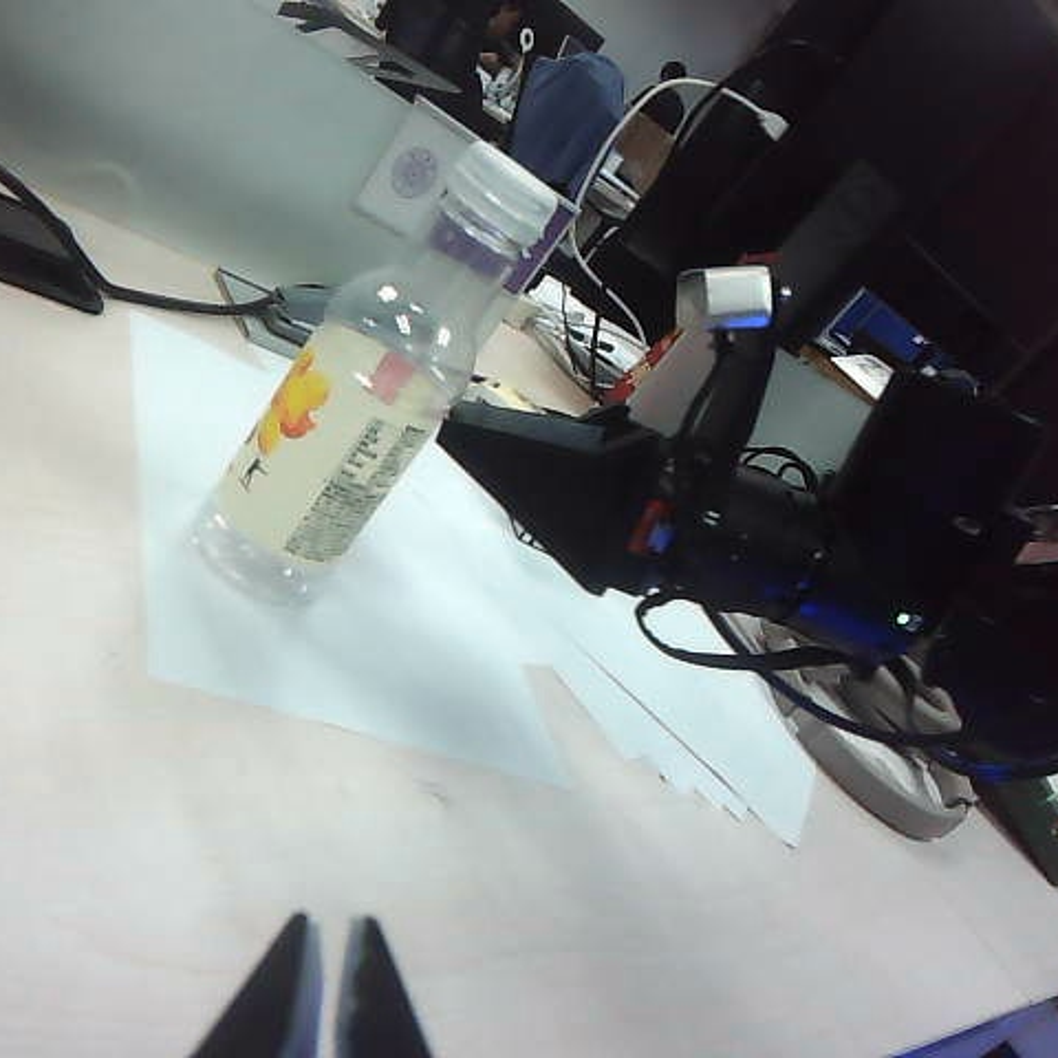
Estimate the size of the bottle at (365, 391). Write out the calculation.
Actual size ~ 20.4 cm
Endpoints: (238, 583), (516, 165)
Size in the image = sqrt((516 - 238)**2 + (583 - 165)**2) = 502 px
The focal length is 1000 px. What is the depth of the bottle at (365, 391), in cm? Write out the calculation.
Distance from the camera = focal length * actual size / size in the image = 1000 * 20.4 / 502 = 40.6 cm
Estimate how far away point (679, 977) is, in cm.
40.2
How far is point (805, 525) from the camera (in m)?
0.391
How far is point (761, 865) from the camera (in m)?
0.513
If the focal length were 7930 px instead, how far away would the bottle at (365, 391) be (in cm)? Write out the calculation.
Distance from the camera = focal length * actual size / size in the image = 7930 * 20.4 / 502 = 322.3 cm
